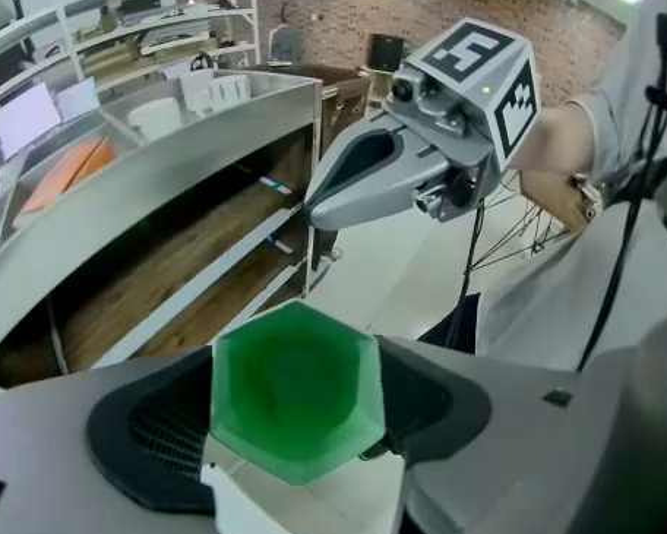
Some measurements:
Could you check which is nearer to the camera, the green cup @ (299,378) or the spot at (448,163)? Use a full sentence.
Of the green cup @ (299,378) and the spot at (448,163), the camera is closer to the green cup @ (299,378).

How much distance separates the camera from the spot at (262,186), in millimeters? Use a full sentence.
The distance between the lens and the spot at (262,186) is 589 mm.

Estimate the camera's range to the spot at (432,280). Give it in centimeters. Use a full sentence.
The spot at (432,280) has a depth from the camera of 141.9 cm.

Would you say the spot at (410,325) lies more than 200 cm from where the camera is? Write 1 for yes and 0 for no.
0

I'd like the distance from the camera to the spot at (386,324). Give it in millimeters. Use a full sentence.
The range from the camera to the spot at (386,324) is 1231 mm.

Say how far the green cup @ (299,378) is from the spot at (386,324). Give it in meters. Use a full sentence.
In the real scene, the green cup @ (299,378) and the spot at (386,324) are separated by 1.198 m, point to point.

